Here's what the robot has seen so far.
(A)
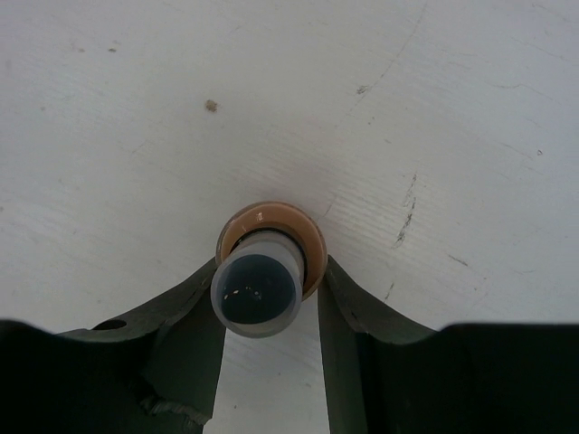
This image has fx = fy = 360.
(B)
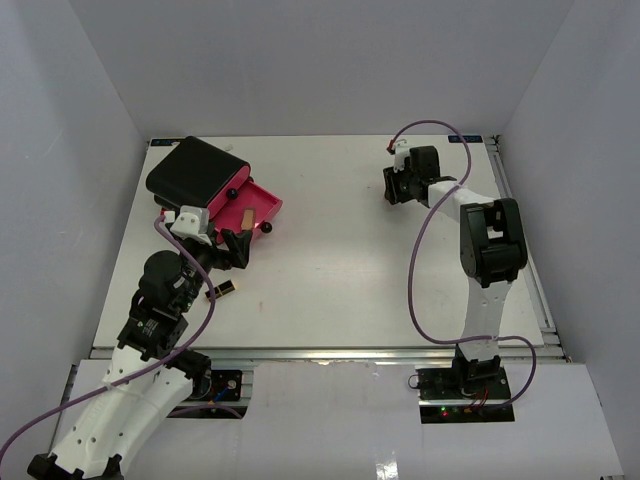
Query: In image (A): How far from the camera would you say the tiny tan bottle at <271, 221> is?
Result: 11 centimetres.
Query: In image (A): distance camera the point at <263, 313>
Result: 8 centimetres.
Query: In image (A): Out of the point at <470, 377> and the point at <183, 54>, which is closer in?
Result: The point at <470, 377>.
